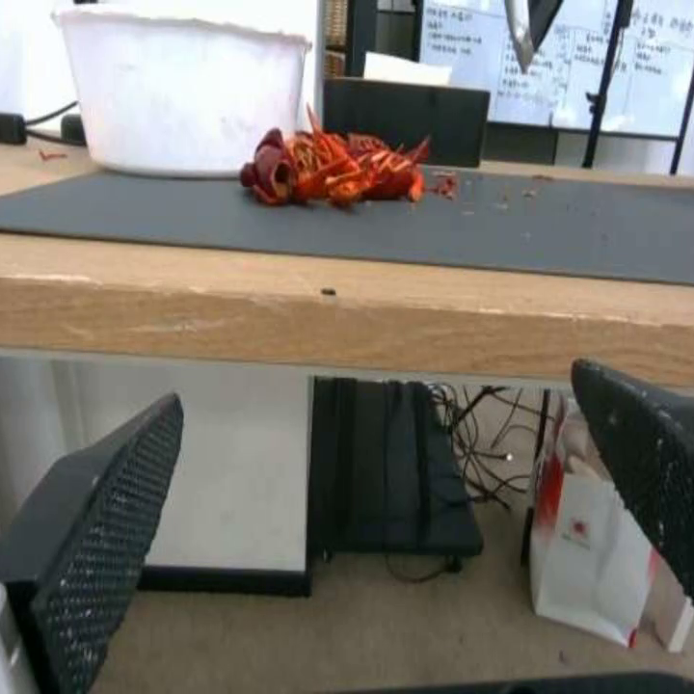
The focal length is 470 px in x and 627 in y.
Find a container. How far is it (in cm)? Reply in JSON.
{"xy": [182, 93], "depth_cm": 34.1}
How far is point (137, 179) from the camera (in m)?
0.368
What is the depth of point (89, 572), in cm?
7.6
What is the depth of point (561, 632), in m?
1.036
